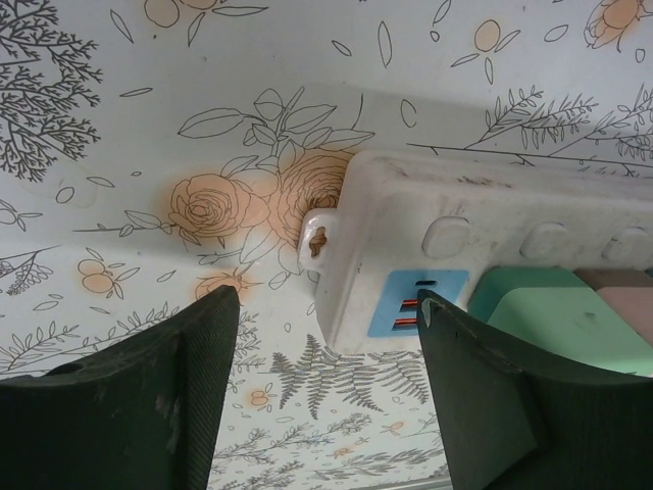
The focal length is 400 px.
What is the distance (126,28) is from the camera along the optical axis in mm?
105

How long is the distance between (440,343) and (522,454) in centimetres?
4.9

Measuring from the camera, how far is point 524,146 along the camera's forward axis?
0.158 meters

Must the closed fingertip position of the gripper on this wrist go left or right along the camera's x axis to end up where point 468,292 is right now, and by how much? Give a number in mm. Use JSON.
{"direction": "right", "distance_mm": 56}

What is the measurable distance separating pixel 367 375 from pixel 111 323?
0.135m

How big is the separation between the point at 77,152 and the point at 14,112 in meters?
0.018

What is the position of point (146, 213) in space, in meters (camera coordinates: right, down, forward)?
(-0.061, -0.011, 0.138)

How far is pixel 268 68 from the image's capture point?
0.120 m

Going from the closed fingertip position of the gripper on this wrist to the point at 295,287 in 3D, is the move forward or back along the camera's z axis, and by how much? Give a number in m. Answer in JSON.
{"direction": "forward", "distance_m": 0.025}

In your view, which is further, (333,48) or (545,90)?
(545,90)

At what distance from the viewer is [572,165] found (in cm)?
16.9

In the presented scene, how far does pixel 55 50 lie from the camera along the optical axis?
105 millimetres

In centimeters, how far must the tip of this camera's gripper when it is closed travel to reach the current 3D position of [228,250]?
4.2

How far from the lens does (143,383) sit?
0.074m

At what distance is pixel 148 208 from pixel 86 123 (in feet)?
0.107

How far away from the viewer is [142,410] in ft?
0.242

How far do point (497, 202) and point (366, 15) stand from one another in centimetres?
7.1

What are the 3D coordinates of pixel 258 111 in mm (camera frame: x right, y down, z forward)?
(-20, -43, 127)

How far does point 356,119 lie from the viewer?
13.6 centimetres

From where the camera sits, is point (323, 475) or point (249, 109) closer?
point (249, 109)

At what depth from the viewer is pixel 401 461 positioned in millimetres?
307

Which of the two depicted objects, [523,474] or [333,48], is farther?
[333,48]

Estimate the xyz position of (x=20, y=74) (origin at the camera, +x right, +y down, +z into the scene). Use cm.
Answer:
(-8.1, -4.6, 10.6)

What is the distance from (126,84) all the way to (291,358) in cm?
14.2

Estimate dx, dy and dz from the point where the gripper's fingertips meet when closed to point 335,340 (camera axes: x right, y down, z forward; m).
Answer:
(0.004, 0.018, 0.006)

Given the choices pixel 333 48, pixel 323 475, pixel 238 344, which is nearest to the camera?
pixel 333 48

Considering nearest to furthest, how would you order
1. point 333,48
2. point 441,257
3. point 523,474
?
point 523,474
point 333,48
point 441,257
